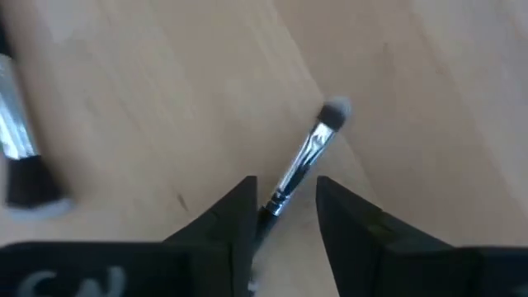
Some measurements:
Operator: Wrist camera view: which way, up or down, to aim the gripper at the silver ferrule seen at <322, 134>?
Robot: Up
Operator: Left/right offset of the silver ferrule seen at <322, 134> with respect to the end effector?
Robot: Right: 13 mm
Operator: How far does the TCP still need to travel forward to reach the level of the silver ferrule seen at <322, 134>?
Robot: About 7 mm
